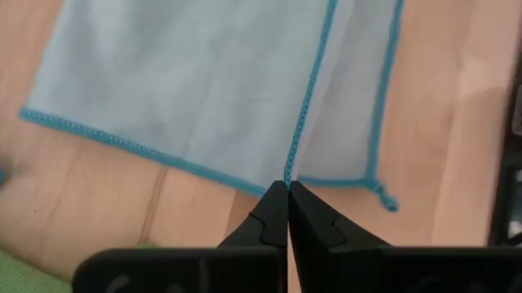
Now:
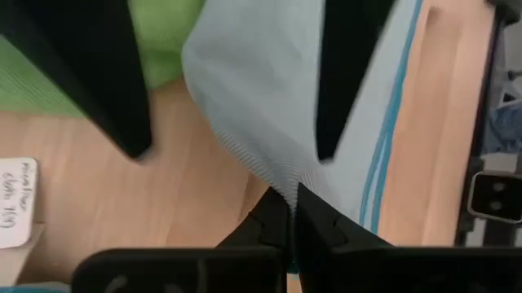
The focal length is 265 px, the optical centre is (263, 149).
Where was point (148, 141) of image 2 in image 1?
moved
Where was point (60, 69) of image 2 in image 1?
moved
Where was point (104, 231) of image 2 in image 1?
[9, 103]
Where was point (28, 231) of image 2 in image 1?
out of view
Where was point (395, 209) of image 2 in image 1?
[400, 125]
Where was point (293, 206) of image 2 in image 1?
on the gripper
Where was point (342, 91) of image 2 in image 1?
moved
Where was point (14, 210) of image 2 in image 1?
out of view
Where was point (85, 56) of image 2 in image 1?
moved
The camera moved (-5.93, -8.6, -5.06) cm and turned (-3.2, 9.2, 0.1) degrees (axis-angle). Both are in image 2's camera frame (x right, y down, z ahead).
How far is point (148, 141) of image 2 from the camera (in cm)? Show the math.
In image 1: it moved, so can't triangulate
Depth by eye ≈ 9.8 cm
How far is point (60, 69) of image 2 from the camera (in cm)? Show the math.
In image 1: it moved, so can't triangulate
Depth by eye ≈ 7.2 cm
